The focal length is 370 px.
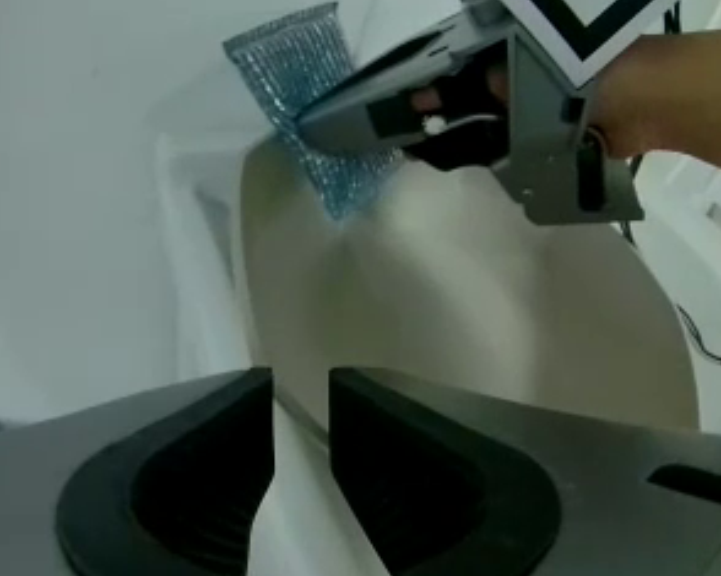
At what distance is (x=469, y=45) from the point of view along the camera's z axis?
4.82 inches

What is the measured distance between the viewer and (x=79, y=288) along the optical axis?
1.033 ft

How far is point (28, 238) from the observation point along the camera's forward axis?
0.245 m

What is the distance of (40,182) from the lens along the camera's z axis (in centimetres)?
21.3

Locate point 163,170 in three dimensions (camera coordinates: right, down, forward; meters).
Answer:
(-0.147, -0.084, 0.240)

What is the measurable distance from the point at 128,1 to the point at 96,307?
31.9 centimetres

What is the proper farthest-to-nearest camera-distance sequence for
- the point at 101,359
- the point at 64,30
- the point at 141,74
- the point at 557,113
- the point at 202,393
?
the point at 101,359 → the point at 141,74 → the point at 64,30 → the point at 557,113 → the point at 202,393

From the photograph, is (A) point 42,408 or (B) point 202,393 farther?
(A) point 42,408

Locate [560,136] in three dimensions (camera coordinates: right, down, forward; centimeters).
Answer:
(7.9, -5.4, 13.0)

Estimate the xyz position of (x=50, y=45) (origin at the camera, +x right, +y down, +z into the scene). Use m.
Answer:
(-0.190, -0.142, 0.145)

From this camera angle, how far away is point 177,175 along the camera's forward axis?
24.1 centimetres

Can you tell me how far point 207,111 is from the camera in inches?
9.43

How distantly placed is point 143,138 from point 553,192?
26.9 cm

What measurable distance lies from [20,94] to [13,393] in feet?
1.535

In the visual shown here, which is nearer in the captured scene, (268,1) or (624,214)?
(624,214)

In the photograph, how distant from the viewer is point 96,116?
199 mm

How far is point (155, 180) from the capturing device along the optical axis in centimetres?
26.5

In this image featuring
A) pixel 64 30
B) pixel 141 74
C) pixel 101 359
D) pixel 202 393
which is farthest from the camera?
pixel 101 359

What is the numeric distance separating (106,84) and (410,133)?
205 millimetres

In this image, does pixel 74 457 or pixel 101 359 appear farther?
pixel 101 359

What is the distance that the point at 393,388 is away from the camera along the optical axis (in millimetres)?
98

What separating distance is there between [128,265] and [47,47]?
222mm

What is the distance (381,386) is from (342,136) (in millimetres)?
132
